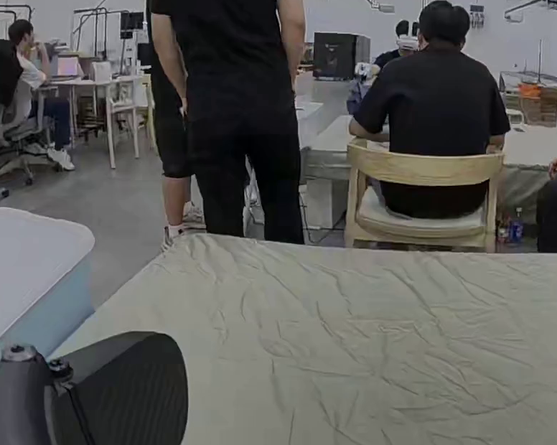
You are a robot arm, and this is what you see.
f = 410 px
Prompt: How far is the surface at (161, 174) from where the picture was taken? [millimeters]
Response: 3417 mm

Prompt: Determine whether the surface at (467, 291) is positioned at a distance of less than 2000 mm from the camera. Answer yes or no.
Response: yes

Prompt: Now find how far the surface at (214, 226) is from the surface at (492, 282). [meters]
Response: 0.973 m

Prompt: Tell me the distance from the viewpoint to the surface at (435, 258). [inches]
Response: 40.9 in

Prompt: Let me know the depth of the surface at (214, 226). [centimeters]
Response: 151.6 cm

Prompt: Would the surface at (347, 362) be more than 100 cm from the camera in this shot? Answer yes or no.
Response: no

